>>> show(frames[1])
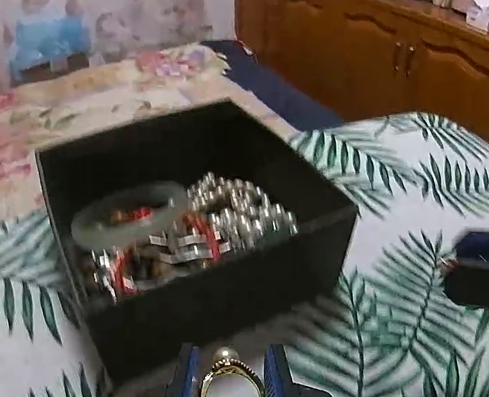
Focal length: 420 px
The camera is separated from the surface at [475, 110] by 114.8 cm.
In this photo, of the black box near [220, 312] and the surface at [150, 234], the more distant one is the surface at [150, 234].
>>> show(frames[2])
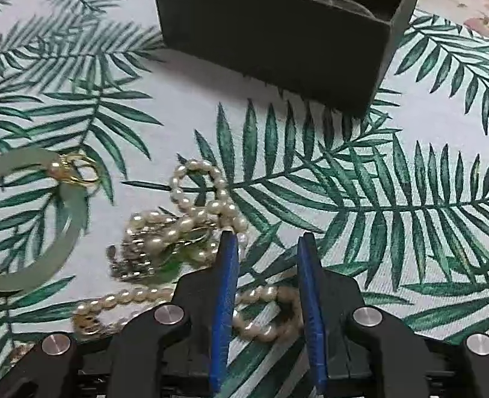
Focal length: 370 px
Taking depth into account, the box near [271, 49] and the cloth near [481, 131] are 12.2 cm apart.
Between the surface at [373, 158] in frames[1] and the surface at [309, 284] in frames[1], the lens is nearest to the surface at [309, 284] in frames[1].
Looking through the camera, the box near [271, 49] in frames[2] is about 16.7 cm away.
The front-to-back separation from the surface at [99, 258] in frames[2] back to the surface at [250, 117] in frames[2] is 3.7 cm.
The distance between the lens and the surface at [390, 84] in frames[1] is 142.8 cm.
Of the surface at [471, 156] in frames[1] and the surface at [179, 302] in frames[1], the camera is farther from the surface at [471, 156] in frames[1].
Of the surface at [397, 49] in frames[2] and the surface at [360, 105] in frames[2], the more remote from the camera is the surface at [397, 49] in frames[2].
